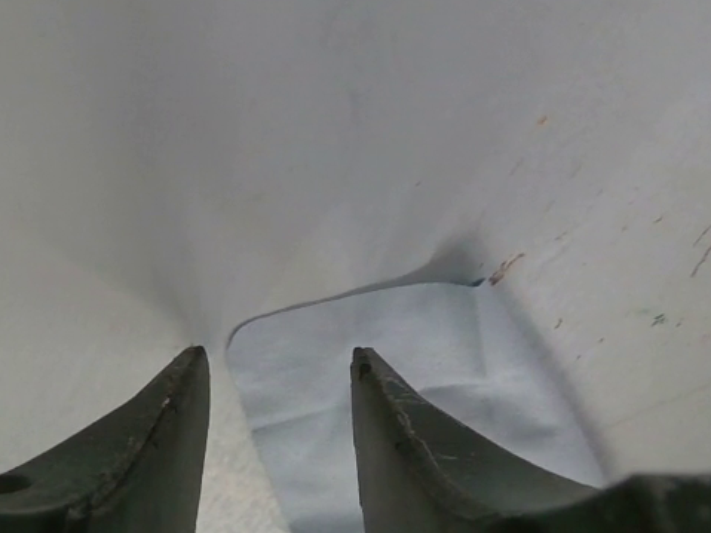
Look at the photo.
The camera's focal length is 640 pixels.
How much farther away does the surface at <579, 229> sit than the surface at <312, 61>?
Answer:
approx. 1.1 inches
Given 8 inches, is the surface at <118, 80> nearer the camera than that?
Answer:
yes
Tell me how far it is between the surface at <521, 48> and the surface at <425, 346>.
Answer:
approx. 2.8 inches
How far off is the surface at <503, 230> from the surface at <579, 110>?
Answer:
approx. 1.2 inches
